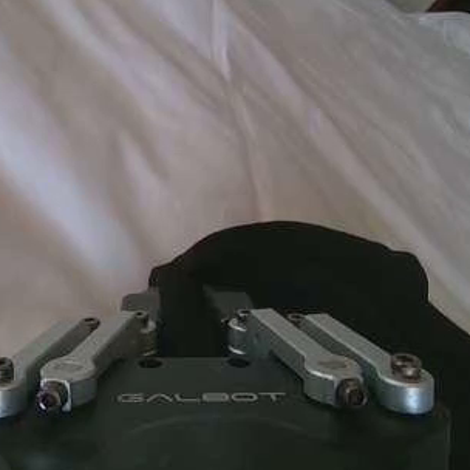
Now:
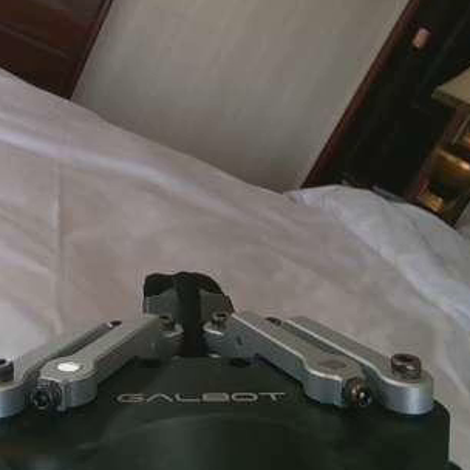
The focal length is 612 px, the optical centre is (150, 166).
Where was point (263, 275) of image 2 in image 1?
[389, 44]
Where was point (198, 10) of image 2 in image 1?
out of view
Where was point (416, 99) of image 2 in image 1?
out of view
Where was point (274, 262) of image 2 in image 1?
[399, 39]
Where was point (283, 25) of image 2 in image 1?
out of view
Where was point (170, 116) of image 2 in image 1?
out of view
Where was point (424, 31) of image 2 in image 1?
out of view
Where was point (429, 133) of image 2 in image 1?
out of view
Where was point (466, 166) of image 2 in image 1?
out of view
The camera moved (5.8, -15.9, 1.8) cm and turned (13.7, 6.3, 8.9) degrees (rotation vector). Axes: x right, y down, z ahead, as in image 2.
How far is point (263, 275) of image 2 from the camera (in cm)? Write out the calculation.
Match in image 1: (389, 44)
Lens distortion: small
Without the rotation = (389, 44) rotated by (-13.7, -6.3, -8.9) degrees = (300, 165)
Disparity in y = 165 - 275 = -110 px
Pixels from centre = 165 - 166 = -1 px
Depth = (focal length * move down - pixels from centre * move ahead) / disparity = (612 * (-15.9) - (-1) * 1.8) / (-110) = (-9730.8 - (-1.8)) / (-110) = -9729 / (-110) = 88.4 cm
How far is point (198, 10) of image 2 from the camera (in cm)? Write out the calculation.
Match in image 1: out of view, so can't triangulate
Estimated depth: about 319.2 cm
